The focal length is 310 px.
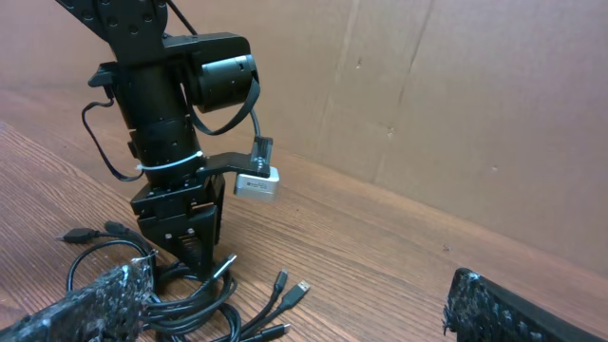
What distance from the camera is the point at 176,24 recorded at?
819 millimetres

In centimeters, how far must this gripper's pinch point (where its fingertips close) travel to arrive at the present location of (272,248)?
31.7

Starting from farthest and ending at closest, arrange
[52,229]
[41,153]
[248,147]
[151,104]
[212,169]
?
[248,147], [41,153], [52,229], [212,169], [151,104]

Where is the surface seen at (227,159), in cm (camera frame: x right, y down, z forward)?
(-7.2, -1.0, 30.2)

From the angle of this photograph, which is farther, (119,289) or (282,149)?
(282,149)

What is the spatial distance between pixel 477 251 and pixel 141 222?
1.576 ft

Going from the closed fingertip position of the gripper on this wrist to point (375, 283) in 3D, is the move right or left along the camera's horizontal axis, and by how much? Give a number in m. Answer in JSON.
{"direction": "right", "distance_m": 0.091}

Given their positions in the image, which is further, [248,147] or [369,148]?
[248,147]

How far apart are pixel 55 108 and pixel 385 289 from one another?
803 millimetres

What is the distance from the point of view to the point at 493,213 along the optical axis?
0.55 meters

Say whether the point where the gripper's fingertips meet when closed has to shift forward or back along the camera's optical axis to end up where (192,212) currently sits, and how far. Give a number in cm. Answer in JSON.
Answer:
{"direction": "forward", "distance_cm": 18.2}

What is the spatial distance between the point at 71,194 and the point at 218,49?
1.081 feet

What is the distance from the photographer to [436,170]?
58.5 centimetres

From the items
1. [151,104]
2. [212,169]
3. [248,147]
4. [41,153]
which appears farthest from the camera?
[248,147]

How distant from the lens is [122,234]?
34.9 centimetres

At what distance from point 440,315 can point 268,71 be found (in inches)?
23.15

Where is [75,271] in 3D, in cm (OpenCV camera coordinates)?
(-23.1, 10.4, 31.2)

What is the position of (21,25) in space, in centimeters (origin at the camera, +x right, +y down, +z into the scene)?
(-69.2, -35.6, 75.7)

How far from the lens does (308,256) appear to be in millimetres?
399

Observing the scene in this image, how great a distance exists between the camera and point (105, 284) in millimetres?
77

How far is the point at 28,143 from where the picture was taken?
53.4 cm

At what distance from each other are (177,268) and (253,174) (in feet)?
0.45

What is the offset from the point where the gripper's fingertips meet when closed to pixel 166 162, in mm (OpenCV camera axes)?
(-116, -40, 171)

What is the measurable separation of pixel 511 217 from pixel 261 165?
19.03 inches

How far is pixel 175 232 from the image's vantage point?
27.5 centimetres

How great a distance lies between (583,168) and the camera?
1.561ft

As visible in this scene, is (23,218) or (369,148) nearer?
(23,218)
